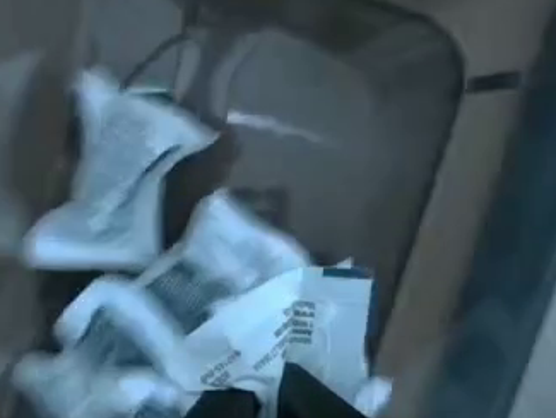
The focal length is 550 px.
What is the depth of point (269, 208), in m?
0.173
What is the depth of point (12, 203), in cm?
16.3
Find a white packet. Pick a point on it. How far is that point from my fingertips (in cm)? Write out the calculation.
Where the fingertips would meet: at (255, 385), depth ≈ 10.9 cm
White packet: at (100, 233), depth ≈ 15.5 cm
Forward = object depth - fingertip depth = 15.5 - 10.9 = 4.6 cm
Right of the fingertips ≈ -3.9 cm
Down from the fingertips ≈ -3.5 cm
Straight-line distance = sqrt(forward^2 + right^2 + down^2) = sqrt(4.6^2 + (-3.9)^2 + (-3.5)^2) = 7.0 cm
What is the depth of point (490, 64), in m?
0.170
